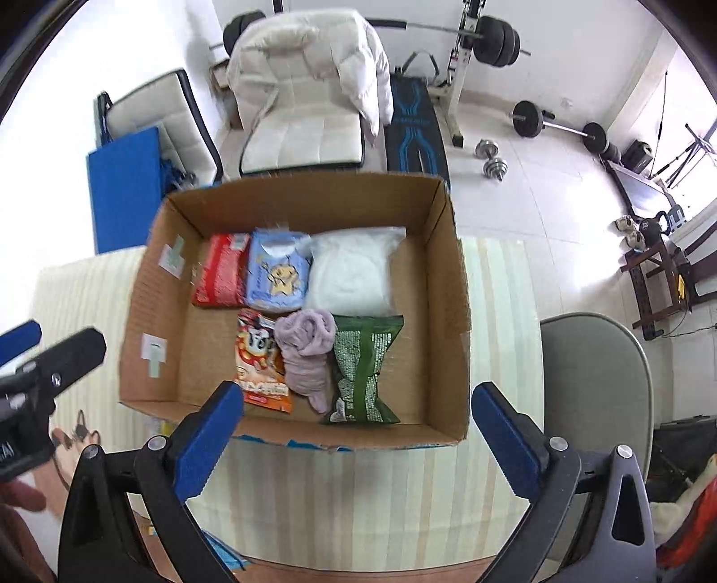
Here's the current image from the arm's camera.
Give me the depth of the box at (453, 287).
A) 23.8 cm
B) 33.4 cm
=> A
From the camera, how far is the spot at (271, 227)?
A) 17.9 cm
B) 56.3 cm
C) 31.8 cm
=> C
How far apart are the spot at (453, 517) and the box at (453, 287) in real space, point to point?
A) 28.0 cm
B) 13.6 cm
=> A
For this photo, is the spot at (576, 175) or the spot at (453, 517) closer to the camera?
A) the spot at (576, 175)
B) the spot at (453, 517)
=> B
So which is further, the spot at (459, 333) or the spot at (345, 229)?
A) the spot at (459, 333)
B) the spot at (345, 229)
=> B
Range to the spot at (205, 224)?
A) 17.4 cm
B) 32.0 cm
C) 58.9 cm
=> B
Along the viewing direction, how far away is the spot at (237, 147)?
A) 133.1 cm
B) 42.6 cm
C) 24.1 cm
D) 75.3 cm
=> A
